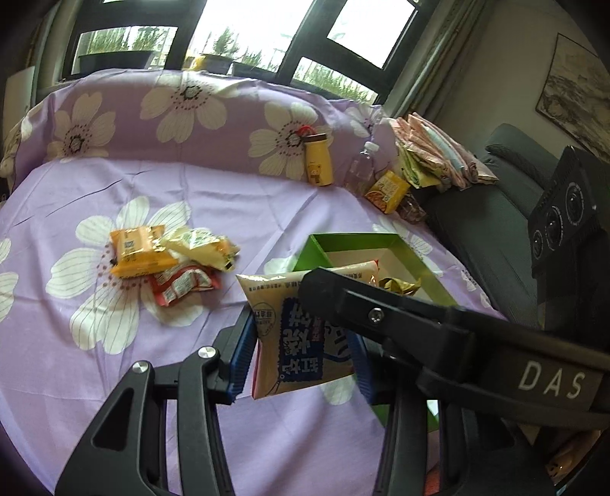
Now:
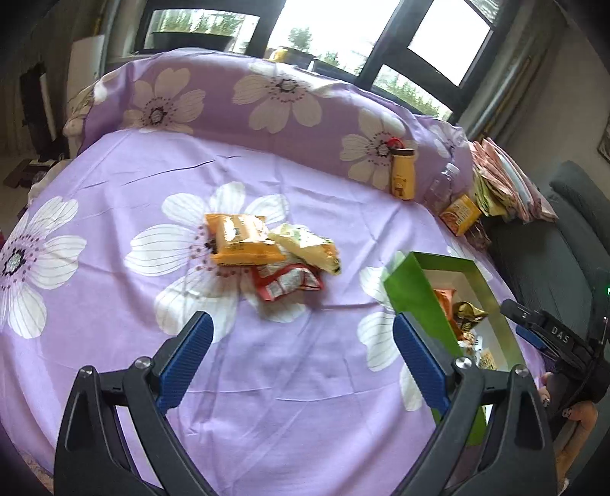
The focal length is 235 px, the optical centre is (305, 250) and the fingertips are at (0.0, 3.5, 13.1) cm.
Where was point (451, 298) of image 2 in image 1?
[375, 277]
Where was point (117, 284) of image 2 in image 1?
[43, 310]
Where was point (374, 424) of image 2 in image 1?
[293, 423]
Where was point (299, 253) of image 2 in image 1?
[191, 255]
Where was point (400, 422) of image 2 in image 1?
[326, 418]
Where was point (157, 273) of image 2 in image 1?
[71, 295]
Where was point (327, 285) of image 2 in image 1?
[225, 283]
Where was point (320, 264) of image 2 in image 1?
[213, 263]
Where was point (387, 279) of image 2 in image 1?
[294, 267]
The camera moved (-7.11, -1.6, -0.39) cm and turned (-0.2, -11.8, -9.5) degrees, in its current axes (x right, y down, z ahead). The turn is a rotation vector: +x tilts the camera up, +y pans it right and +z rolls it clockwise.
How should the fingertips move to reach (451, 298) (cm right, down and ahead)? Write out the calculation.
Same point in image 1: (375, 277)
Lens distortion: too large to triangulate
Depth ≈ 28.2 cm
Right of the camera ≈ 20.7 cm
Down from the camera ≈ 6.8 cm
Offset = (right, down, depth) − fingertips = (20.7, 6.8, 28.2) − (0.0, 3.5, 13.1) = (20.7, 3.3, 15.1) cm
Would the fingertips close on that exact spot? no
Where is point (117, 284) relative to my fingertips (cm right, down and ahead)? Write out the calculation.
Same point in image 1: (43, 310)
Lens distortion: too large to triangulate
Depth ≈ 18.4 cm
Right of the camera ≈ -19.6 cm
Down from the camera ≈ 3.5 cm
Offset = (right, down, depth) − fingertips = (-19.6, 3.5, 18.4) − (0.0, 3.5, 13.1) = (-19.6, 0.0, 5.3) cm
Would the fingertips close on that exact spot? no
